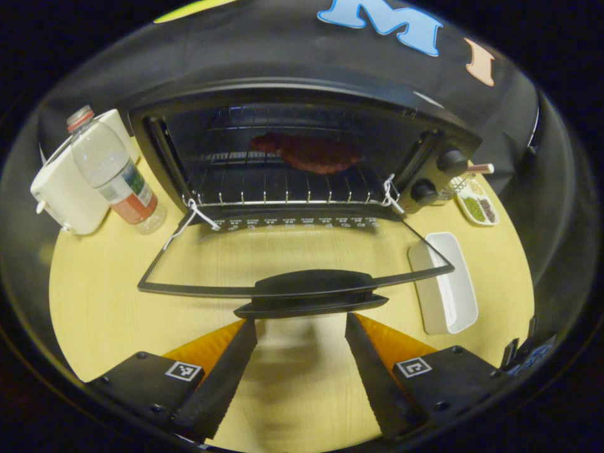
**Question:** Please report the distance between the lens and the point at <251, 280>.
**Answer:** about 20.9 cm

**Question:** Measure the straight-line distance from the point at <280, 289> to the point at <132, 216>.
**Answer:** about 22.1 cm

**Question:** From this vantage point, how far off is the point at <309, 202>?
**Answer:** about 23.4 cm

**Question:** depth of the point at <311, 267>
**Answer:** about 22.6 cm

